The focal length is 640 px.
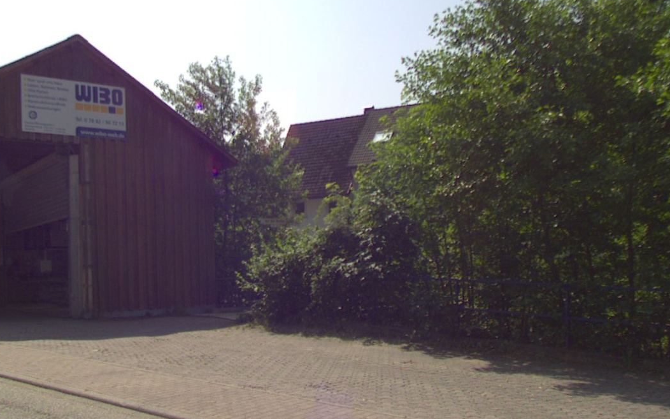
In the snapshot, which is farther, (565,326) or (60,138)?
(60,138)

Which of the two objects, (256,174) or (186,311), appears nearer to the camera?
(186,311)

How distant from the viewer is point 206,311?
19.1m

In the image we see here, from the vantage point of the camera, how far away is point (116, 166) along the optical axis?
17575mm

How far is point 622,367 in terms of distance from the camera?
9568mm

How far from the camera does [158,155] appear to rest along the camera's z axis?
61.0 ft

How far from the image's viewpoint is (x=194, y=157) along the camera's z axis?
1958 cm

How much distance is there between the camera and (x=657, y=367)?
9.51m

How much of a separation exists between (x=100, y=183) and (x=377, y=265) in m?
8.58

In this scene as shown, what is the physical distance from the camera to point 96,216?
1705 centimetres

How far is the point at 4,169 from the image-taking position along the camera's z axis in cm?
2023

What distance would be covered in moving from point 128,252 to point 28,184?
217 inches

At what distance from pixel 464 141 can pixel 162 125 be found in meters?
11.0

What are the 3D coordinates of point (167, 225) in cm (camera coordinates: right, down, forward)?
(-503, 47, 1856)

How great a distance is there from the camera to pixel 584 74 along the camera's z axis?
33.4 feet

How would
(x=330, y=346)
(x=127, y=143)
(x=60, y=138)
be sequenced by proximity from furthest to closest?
(x=127, y=143) > (x=60, y=138) > (x=330, y=346)

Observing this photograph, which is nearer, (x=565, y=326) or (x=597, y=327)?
(x=597, y=327)

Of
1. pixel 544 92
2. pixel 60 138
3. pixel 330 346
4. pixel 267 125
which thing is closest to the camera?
pixel 544 92

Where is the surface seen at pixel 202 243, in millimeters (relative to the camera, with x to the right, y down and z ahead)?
(-4133, 1025, 19520)

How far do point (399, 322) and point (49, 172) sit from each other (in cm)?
1144

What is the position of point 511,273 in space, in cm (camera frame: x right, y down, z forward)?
(341, 124, 1334)

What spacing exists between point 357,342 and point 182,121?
9.74m

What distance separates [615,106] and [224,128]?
13.6 meters
